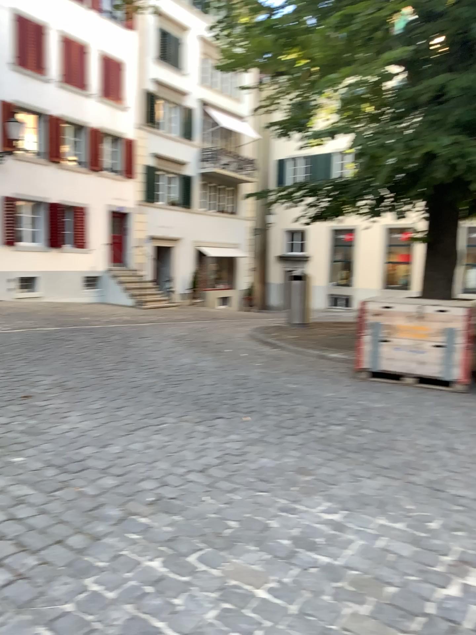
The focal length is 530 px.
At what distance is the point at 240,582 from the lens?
209 cm

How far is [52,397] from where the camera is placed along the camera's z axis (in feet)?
15.1

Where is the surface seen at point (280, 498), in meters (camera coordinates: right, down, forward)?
(0.23, 1.02, 2.85)

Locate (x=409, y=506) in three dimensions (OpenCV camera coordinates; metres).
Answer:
(0.94, 1.06, 2.87)

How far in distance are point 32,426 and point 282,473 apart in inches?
74.3

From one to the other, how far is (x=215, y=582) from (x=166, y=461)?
4.20 ft

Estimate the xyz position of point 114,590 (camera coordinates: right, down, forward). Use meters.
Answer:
(-0.46, 1.05, 1.99)

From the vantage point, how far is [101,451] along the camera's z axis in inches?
134

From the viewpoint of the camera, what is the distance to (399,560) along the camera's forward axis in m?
2.31

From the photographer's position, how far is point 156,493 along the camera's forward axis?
2830 millimetres

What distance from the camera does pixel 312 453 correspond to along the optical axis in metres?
3.58

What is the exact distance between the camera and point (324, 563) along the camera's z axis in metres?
2.25

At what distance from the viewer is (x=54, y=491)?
2818mm

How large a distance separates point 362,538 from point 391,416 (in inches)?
89.0

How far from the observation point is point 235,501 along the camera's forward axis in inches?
110
